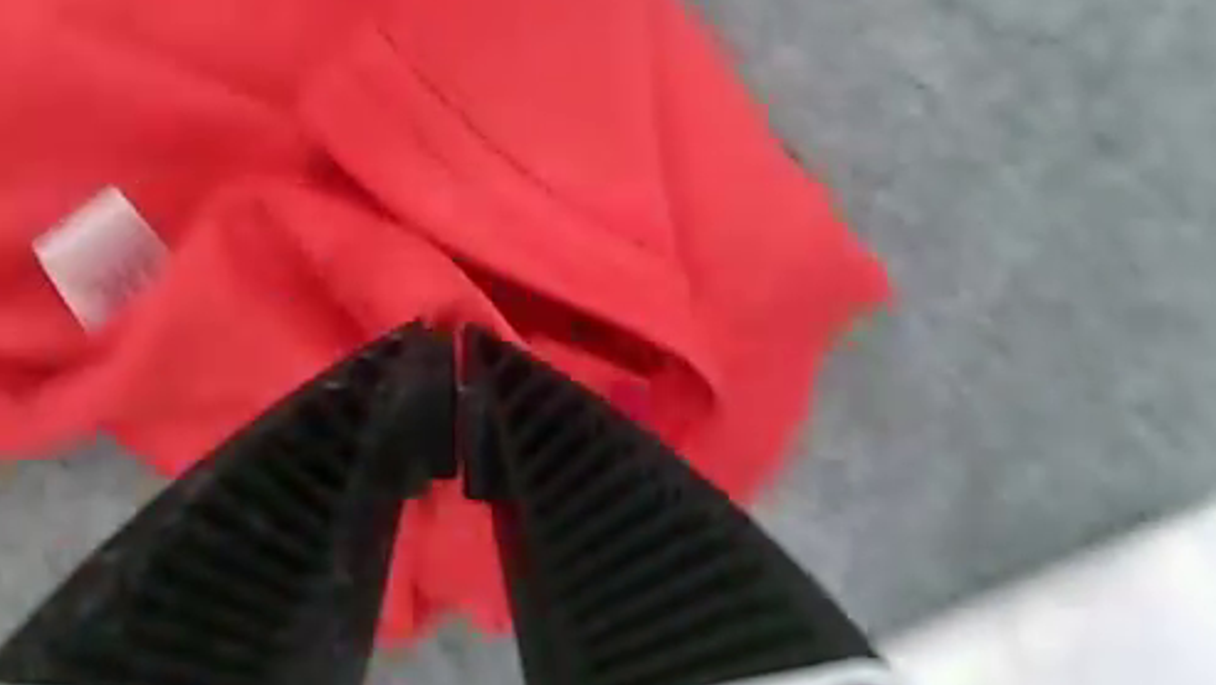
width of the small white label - 1.7 centimetres
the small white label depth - 17.6 centimetres
